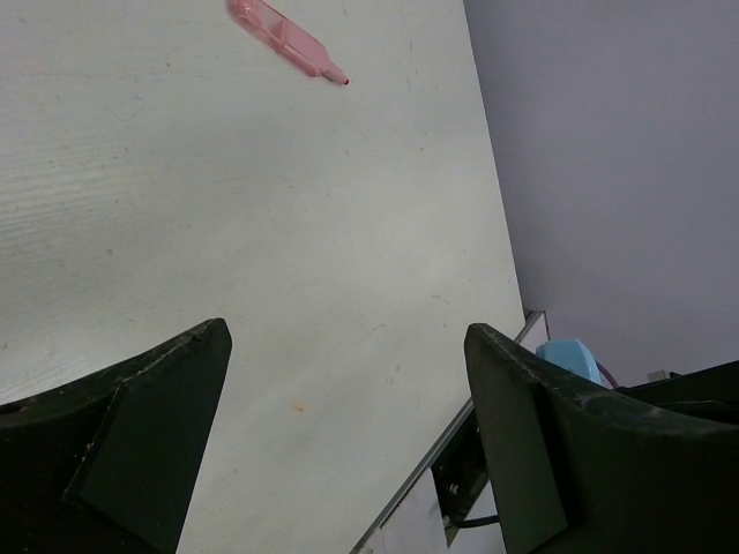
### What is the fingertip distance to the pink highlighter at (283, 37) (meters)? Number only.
0.273

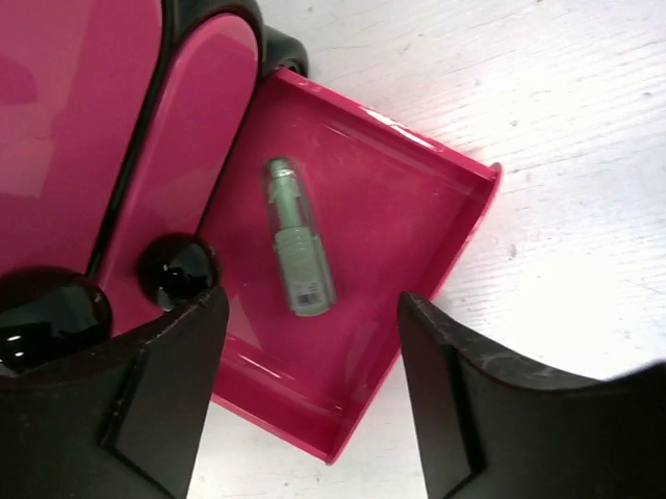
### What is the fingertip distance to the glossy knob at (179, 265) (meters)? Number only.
0.048

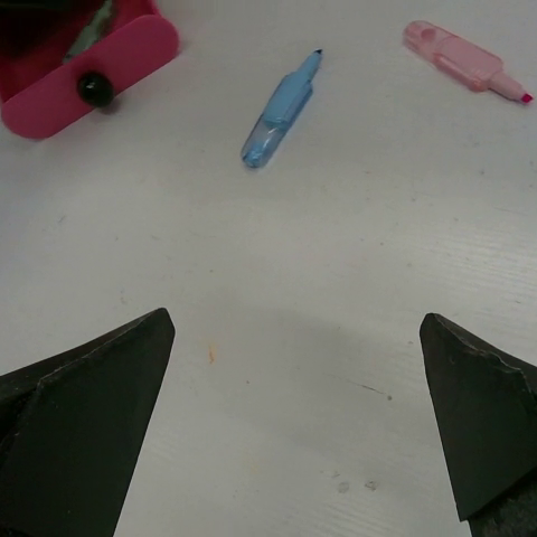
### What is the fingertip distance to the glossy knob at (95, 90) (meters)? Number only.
0.348

